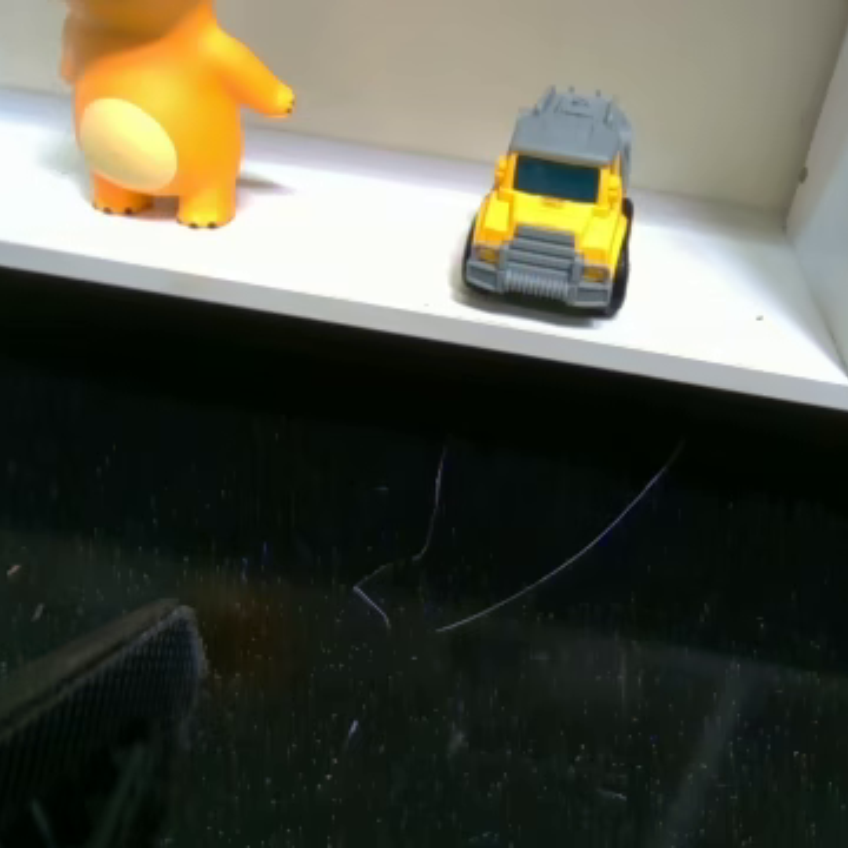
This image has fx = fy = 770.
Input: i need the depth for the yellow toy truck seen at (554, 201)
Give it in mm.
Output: 285
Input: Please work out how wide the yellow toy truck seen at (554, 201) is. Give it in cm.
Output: 5.3
